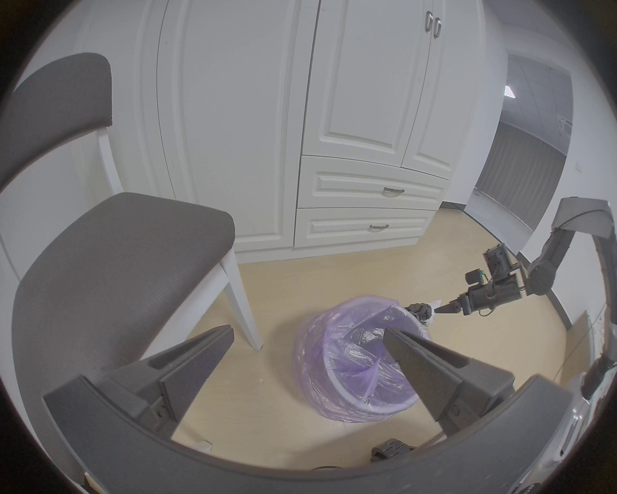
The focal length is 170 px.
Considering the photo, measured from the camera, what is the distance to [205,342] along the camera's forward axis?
0.067 metres

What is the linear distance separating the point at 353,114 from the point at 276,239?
1.667 ft

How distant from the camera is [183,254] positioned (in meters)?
0.128

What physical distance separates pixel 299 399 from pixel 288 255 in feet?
1.767

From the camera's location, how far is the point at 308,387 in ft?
0.808

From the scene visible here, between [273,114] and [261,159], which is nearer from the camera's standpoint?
[273,114]

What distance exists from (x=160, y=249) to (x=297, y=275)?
0.588 m

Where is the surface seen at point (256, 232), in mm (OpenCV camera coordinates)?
(-194, -58, 602)

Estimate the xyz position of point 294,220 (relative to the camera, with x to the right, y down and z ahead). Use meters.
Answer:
(-0.053, -0.101, 0.610)

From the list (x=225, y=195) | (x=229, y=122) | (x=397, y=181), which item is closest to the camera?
(x=229, y=122)

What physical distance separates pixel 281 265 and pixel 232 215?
0.997 feet

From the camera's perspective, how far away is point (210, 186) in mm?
443

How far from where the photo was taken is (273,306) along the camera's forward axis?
1.870 feet

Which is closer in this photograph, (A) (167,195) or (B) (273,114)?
(B) (273,114)

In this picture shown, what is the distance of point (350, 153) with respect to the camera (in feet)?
1.605

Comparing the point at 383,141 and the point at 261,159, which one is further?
the point at 383,141

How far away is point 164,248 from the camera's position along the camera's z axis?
0.419 ft

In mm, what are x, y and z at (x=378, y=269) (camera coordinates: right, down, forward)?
(341, 103, 769)

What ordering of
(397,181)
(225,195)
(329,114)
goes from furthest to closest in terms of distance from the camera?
(397,181) > (225,195) > (329,114)

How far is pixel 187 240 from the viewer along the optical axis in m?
0.141

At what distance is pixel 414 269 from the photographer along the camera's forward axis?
0.789m

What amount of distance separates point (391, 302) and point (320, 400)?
249mm

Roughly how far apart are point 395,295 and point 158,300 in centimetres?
76.2
